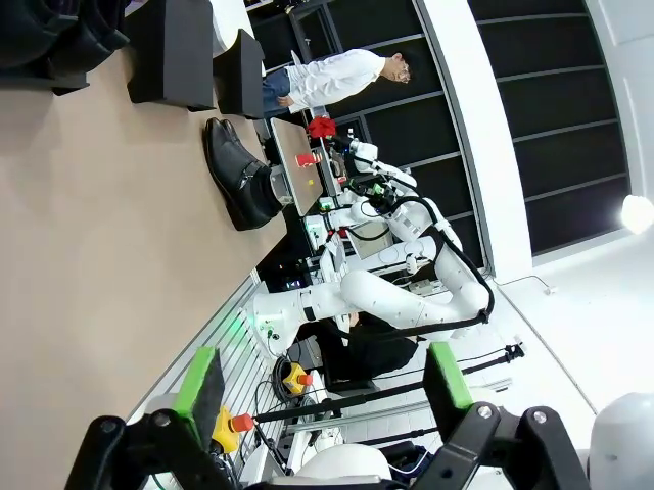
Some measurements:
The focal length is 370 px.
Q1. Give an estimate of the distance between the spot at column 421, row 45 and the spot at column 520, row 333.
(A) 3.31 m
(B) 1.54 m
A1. A

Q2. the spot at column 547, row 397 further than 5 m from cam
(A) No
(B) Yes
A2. A

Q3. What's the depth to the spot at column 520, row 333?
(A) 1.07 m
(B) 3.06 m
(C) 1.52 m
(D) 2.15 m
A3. B

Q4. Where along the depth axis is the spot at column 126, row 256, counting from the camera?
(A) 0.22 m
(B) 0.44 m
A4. B

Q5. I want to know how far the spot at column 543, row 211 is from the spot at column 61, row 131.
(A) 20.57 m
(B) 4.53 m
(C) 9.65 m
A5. B

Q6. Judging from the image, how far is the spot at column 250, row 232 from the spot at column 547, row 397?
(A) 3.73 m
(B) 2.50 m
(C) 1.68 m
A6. B

